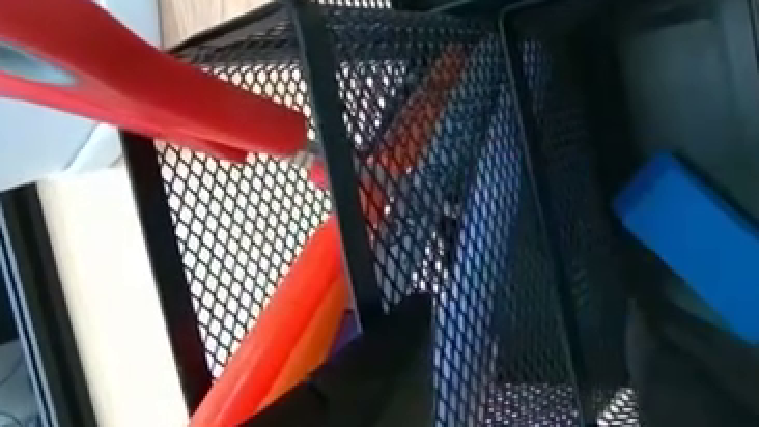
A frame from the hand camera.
Tell me the sideways offset of the tiny blue block at (x=716, y=251) relative to the end effector. Give it in centimetres.
right by 5.0
How far must the end effector move forward until its tips are level with the tiny blue block at (x=716, y=251), in centimetres? Number only.
4.9
